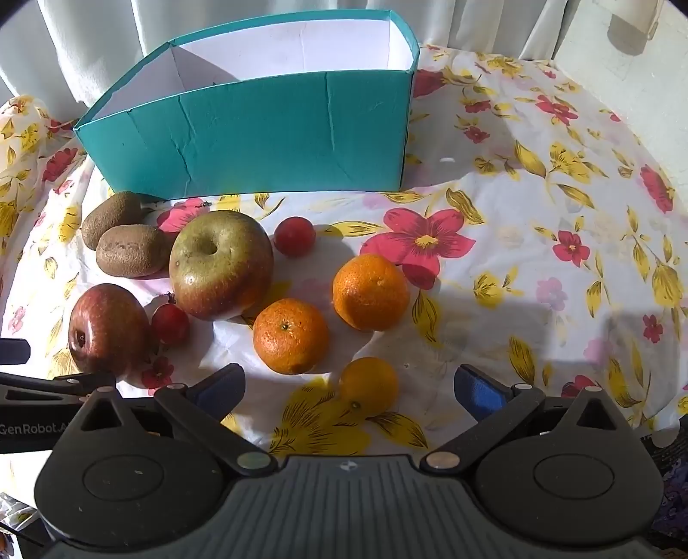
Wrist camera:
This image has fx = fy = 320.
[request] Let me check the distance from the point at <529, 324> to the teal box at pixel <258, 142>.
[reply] 23.5 cm
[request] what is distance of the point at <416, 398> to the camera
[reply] 18.1 cm
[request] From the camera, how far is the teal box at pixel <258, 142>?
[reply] 21.3 cm
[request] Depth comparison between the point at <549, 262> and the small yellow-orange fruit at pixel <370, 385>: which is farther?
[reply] The point at <549, 262>
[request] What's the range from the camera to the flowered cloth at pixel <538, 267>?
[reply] 22.1 cm
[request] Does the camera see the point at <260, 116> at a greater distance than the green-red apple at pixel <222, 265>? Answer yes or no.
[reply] Yes
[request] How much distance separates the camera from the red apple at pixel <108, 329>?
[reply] 15.4 cm
